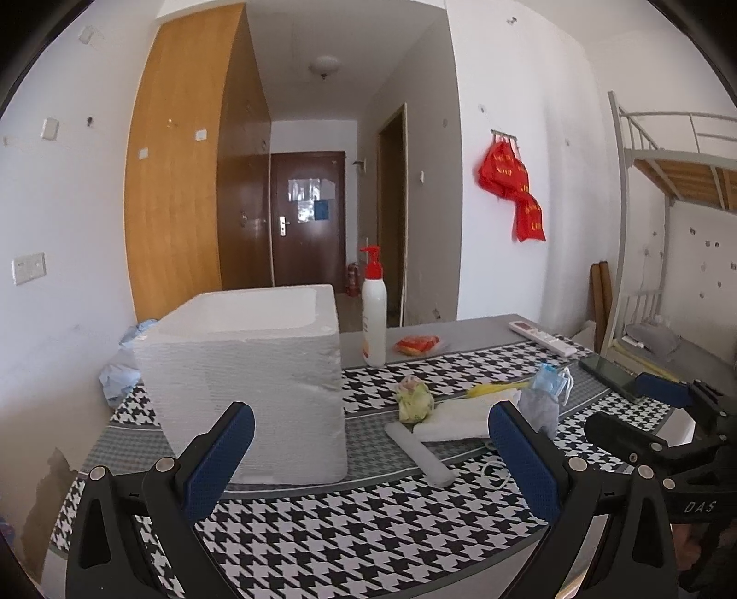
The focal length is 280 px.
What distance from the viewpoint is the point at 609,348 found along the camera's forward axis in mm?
1144

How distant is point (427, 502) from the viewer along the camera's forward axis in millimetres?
222

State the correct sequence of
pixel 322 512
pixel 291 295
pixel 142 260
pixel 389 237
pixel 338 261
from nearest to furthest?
pixel 322 512
pixel 291 295
pixel 142 260
pixel 389 237
pixel 338 261

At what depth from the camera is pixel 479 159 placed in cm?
130.5

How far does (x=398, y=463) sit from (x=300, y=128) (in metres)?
4.17

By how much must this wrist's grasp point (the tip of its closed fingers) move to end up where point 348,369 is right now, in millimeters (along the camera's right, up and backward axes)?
(-38, -47, -346)

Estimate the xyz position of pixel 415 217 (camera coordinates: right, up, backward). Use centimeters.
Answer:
(32.9, 76.5, -199.1)

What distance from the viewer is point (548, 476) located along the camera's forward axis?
6.1 centimetres

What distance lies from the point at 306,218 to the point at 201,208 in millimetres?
2599

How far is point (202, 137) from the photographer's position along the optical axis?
1.02 meters

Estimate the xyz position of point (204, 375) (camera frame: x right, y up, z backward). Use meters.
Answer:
(-0.128, -0.042, -0.188)

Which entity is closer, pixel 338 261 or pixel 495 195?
pixel 495 195

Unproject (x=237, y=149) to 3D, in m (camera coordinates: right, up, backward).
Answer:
(-0.889, 1.143, -1.493)

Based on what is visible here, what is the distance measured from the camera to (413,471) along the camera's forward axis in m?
0.26

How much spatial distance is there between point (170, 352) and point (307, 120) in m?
4.17

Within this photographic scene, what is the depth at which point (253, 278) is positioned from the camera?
2236mm

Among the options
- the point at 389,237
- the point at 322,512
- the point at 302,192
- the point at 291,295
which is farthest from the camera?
the point at 302,192

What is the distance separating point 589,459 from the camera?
9.09 inches

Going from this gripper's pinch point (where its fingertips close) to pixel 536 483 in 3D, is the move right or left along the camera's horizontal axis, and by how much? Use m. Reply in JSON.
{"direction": "right", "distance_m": 0.052}

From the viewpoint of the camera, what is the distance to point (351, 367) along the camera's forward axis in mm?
484

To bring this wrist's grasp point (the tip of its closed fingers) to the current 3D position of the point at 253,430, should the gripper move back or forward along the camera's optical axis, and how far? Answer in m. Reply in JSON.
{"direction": "back", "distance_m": 0.027}

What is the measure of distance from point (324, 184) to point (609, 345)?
3.67 metres

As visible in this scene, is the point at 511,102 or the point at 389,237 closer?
the point at 511,102

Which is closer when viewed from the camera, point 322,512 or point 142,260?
point 322,512

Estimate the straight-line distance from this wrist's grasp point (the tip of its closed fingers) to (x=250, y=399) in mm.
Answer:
120

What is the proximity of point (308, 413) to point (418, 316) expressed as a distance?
1935 millimetres

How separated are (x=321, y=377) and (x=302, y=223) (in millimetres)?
3792
